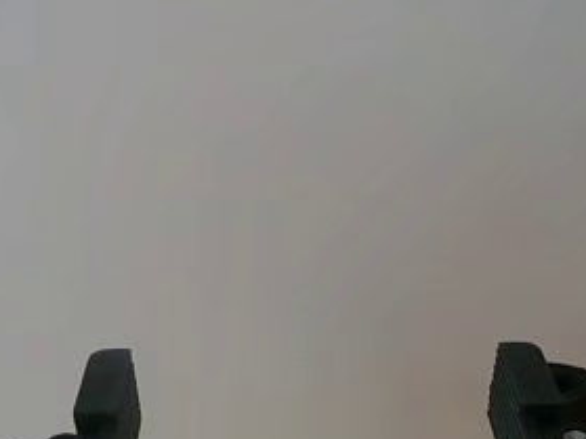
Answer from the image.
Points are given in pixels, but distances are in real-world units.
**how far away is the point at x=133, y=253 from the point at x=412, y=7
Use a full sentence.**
The straight-line distance between the point at x=412, y=7 and the point at x=133, y=253 is 20.8 centimeters.

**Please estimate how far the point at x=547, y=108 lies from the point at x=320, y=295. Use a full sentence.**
The point at x=320, y=295 lies at a distance from the point at x=547, y=108 of about 16.8 centimeters.

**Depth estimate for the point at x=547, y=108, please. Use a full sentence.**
In camera coordinates, the point at x=547, y=108 has a depth of 47.5 centimeters.

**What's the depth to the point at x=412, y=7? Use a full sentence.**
Along the camera's viewing axis, the point at x=412, y=7 is 45.7 centimeters out.

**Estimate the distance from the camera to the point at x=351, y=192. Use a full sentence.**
The point at x=351, y=192 has a depth from the camera of 48.3 centimeters.

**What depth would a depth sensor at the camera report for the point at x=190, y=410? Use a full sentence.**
The depth at the point at x=190, y=410 is 50.3 centimeters.

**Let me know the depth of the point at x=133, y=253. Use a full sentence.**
Seen from the camera, the point at x=133, y=253 lies at a depth of 48.5 centimeters.

